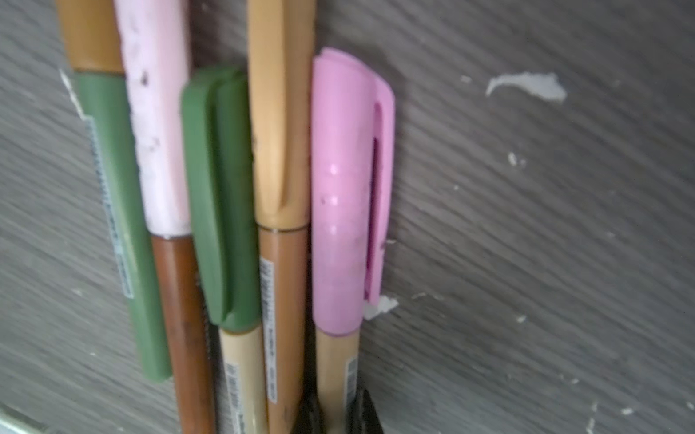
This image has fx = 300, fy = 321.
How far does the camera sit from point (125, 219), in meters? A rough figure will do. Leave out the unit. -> 0.07
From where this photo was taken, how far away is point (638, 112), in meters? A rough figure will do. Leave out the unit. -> 0.07
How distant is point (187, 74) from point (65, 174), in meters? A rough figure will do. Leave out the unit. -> 0.05
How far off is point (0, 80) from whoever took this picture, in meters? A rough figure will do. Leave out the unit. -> 0.07
